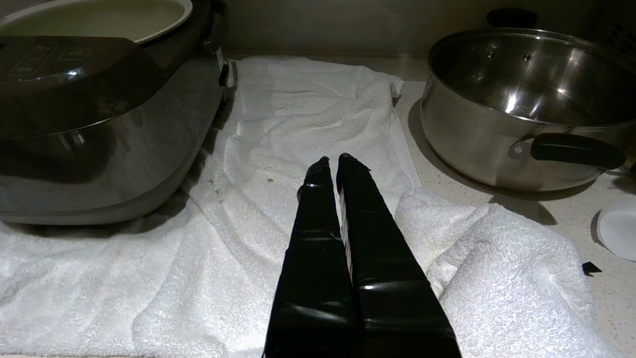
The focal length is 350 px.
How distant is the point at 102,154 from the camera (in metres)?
0.29

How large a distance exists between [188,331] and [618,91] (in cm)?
55.9

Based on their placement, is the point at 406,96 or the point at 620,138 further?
the point at 406,96

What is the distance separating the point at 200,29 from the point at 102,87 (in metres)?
0.17

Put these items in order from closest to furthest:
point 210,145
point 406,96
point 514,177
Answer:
point 514,177 → point 210,145 → point 406,96

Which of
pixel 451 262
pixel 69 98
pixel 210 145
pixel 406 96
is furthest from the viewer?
pixel 406 96

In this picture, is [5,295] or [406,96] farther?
[406,96]

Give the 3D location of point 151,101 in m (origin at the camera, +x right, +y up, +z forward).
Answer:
(-0.149, 0.069, 0.309)

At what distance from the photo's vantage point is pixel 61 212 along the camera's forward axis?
0.33m

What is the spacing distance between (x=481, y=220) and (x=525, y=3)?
17.22 inches

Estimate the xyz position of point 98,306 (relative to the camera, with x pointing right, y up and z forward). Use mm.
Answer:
(-206, -119, 318)

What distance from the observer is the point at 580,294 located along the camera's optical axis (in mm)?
280

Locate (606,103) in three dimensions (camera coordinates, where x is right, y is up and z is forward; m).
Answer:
(0.366, 0.096, 0.450)

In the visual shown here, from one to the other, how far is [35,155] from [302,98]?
1.187ft

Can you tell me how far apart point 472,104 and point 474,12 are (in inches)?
11.55

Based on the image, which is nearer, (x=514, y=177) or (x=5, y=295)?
(x=5, y=295)

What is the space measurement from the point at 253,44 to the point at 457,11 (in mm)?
360

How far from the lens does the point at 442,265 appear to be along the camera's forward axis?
1.041 ft

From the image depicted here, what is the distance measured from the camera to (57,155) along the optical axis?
0.28 m

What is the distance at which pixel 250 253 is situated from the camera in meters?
0.36

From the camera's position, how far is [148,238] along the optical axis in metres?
0.37

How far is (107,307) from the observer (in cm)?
31.8

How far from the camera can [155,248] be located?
364 mm
